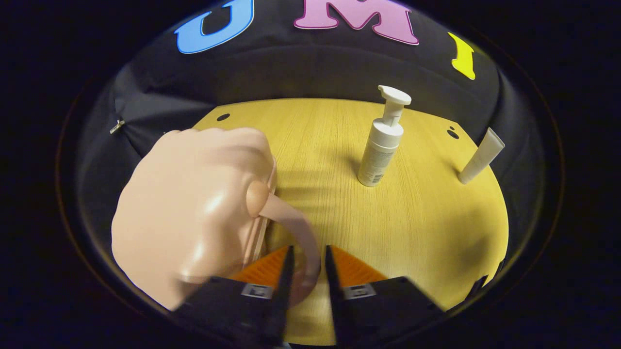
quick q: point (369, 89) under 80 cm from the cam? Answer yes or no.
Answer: yes
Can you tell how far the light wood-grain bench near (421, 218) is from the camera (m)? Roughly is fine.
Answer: ~0.23 m
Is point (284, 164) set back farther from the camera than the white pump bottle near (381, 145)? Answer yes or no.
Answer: yes
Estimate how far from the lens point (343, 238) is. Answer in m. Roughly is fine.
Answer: ~0.22 m
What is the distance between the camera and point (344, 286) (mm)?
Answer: ~71 mm
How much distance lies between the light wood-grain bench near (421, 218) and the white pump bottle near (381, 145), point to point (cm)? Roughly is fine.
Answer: ~18 cm
